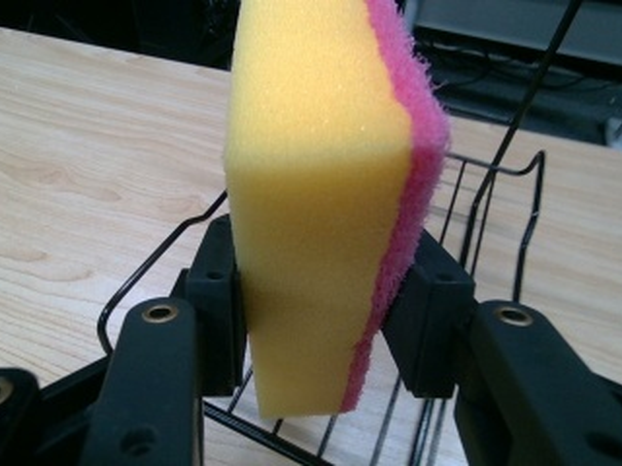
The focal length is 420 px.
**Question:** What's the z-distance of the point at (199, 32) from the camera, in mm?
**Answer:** 1474 mm or so.

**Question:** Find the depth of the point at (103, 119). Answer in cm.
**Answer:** About 32.8 cm.

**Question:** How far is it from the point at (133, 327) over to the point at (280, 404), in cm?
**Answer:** Roughly 6.0 cm.

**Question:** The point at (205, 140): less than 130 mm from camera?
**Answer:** Nope.

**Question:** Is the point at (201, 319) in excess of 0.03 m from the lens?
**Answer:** Yep.

